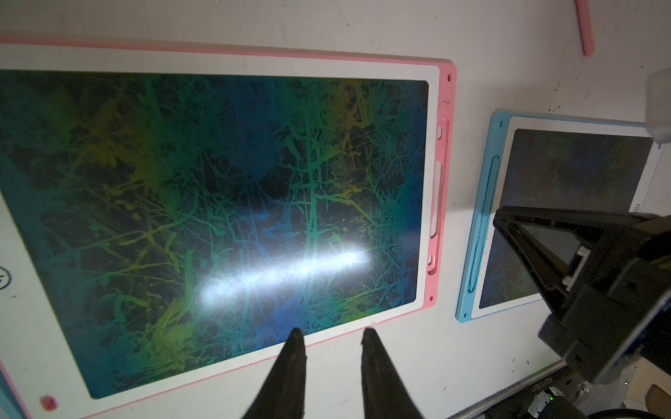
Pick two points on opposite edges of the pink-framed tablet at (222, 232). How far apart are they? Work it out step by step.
Actual size ≈ 19.4 cm
Opposite edges: (218, 374), (228, 48)
Size in the image = sqrt((228 - 218)^2 + (374 - 48)^2) = 326 px
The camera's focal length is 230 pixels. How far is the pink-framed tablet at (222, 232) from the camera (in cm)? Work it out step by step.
Distance = focal length * actual size / size in the image = 230 * 19.4 / 326 = 13.7 cm
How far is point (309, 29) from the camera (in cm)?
13.4
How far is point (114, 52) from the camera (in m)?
0.109
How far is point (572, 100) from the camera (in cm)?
22.1
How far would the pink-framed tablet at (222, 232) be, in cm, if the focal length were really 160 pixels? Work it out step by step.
Distance = focal length * actual size / size in the image = 160 * 19.4 / 326 = 9.5 cm
